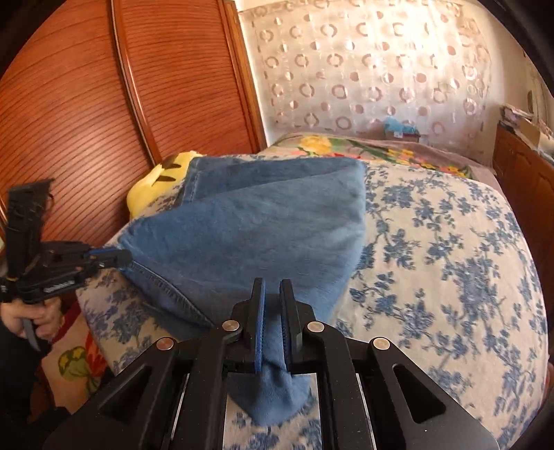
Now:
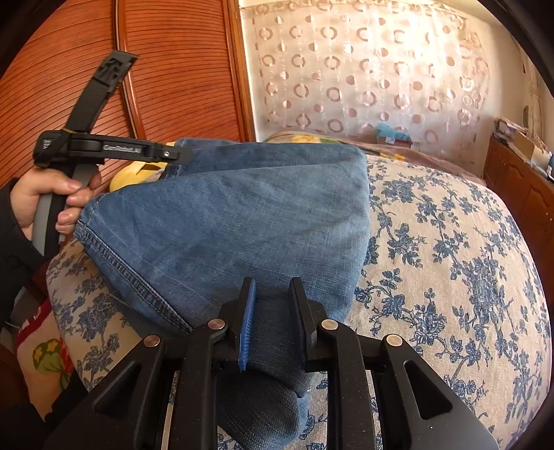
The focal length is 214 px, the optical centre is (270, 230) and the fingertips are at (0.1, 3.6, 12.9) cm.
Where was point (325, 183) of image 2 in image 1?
[323, 197]
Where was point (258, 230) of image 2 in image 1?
[265, 240]
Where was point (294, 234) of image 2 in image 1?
[296, 240]
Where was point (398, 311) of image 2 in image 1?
[389, 309]
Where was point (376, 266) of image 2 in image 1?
[372, 270]
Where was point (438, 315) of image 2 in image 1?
[427, 313]
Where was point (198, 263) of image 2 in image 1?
[216, 269]
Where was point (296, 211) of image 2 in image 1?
[298, 222]
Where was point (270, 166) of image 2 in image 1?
[276, 181]
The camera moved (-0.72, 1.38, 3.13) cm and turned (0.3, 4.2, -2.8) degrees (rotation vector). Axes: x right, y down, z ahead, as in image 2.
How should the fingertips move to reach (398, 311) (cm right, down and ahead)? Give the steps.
In image 1: (389, 309)
Lens distortion: too large to triangulate
Estimated depth ≈ 12.9 cm
Right of the camera ≈ 9.5 cm
Down from the camera ≈ 6.0 cm
From the fingertips = (right, down, depth) - fingertips = (9.5, 6.0, 12.9) - (0.1, 3.6, 12.9) = (9.4, 2.4, 0.0) cm
Between the fingers? no
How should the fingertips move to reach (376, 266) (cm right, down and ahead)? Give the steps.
In image 1: (372, 270)
Lens distortion: noticeable, but triangulation still works here
With the camera's turn undone = (372, 270) rotated by (-0.3, -4.2, 2.8) degrees = (351, 274)
Shift in x = 351 - 376 = -25 px
Pixels from centre = 351 - 270 = 81 px
Depth = (focal length * move right - pixels from centre * move ahead) / shift = (214 * (-0.72) - 81 * 3.13) / (-25) = (-154.08 - 253.53) / (-25) = -407.61 / (-25) = 16.3 cm
Right of the camera ≈ 8.9 cm
Down from the camera ≈ 3.1 cm
From the fingertips = (right, down, depth) - fingertips = (8.9, 3.1, 16.3) - (0.1, 3.6, 12.9) = (8.8, -0.5, 3.4) cm
Between the fingers? no
